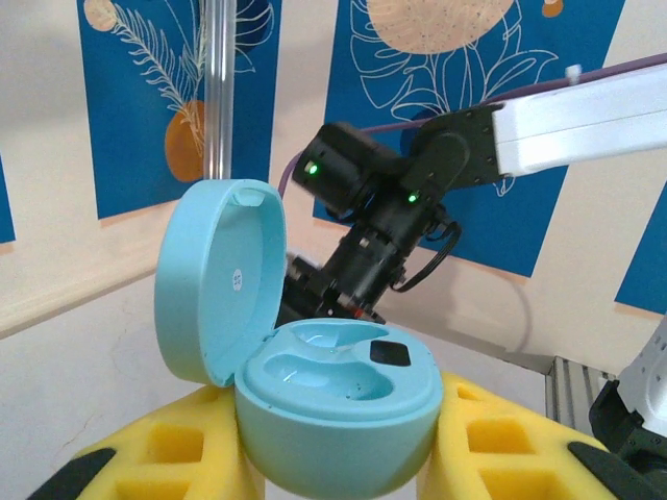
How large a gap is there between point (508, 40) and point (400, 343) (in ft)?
2.165

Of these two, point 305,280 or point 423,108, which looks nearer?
point 305,280

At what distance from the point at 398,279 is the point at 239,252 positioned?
0.278m

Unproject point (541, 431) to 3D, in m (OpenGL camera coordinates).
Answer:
(0.033, -0.029, -0.065)

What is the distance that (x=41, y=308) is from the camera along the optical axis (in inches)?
24.61

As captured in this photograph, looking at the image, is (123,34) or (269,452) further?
(123,34)

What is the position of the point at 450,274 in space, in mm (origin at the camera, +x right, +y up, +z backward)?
(211, -45, -740)

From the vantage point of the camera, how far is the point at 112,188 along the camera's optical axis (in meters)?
0.683

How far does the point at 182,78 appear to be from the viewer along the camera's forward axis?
0.757m

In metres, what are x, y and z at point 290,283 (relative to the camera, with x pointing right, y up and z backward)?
(-0.036, -0.028, -0.336)

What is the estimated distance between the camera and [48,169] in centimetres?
58.1

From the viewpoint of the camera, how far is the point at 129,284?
0.739 m

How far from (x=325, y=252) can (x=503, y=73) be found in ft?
1.473

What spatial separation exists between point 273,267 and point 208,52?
0.817 metres

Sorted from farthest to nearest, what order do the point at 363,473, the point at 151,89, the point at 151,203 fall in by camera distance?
the point at 151,203, the point at 151,89, the point at 363,473

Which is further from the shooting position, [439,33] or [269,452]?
[439,33]

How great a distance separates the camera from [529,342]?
71.2cm

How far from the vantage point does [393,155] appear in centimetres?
34.5

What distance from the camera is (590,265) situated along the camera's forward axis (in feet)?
2.091

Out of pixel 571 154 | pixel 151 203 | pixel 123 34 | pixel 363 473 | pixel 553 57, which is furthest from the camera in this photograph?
pixel 151 203

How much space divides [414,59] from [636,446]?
23.27 inches

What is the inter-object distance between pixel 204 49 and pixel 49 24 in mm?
294

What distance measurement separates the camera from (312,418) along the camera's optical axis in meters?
0.061
